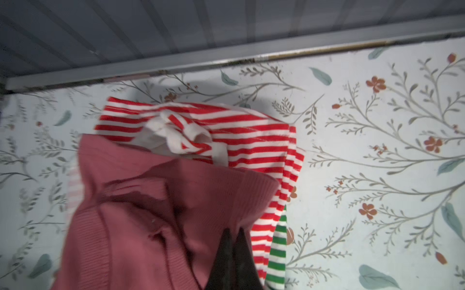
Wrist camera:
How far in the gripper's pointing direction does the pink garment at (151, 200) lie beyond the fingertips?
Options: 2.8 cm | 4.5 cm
2.8 cm
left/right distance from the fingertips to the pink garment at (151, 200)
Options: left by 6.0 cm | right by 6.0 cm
left by 6.0 cm
